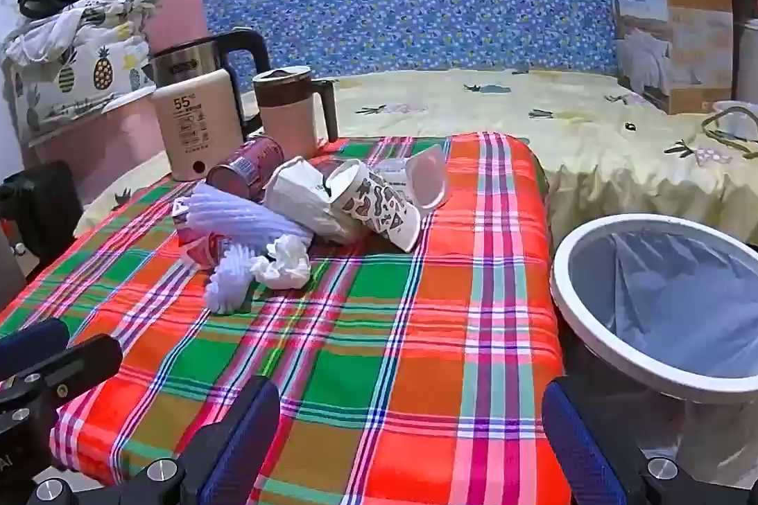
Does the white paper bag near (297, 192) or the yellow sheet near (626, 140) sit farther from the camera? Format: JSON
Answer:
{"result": "yellow sheet"}
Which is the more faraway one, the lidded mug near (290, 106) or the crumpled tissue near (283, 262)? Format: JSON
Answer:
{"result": "lidded mug"}
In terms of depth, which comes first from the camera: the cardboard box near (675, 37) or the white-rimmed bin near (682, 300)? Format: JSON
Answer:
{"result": "white-rimmed bin"}
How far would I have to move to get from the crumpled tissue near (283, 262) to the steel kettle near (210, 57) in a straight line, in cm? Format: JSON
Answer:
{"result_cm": 44.6}
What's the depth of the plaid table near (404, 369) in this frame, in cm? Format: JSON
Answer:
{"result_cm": 26.3}
